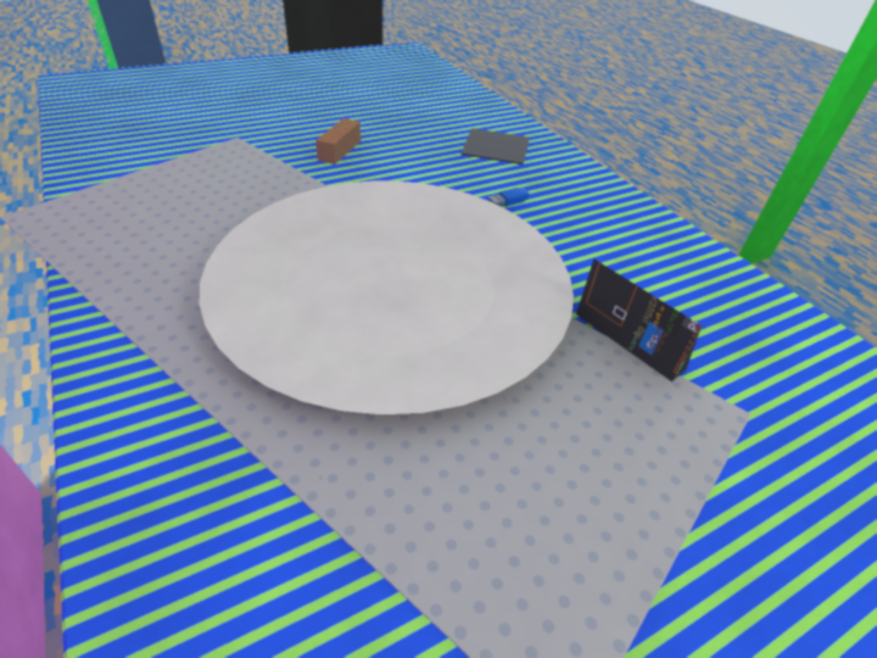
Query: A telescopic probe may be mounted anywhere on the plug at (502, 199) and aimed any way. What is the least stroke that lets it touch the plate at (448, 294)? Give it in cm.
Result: 1.8 cm
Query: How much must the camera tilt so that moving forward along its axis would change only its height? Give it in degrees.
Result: 47 deg
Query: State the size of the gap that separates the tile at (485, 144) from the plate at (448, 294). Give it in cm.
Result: 10.4 cm
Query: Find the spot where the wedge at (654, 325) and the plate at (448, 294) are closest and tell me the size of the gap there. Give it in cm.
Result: 0.5 cm
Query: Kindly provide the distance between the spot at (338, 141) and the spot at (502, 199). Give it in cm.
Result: 17.5 cm
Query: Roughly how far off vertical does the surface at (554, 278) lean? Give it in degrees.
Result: 83 deg
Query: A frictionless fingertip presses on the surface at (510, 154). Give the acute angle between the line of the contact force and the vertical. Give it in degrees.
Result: 1 deg
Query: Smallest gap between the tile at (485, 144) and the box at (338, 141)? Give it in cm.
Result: 10.9 cm
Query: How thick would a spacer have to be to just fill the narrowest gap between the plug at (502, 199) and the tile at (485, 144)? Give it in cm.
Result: 6.5 cm
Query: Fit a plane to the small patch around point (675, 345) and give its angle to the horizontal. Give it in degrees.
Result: 90 deg
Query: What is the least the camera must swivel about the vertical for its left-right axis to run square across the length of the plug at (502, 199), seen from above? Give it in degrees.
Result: 57 deg
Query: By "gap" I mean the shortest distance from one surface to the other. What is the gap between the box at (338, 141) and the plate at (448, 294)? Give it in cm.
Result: 6.7 cm
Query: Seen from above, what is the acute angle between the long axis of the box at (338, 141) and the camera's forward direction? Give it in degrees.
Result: 15 deg
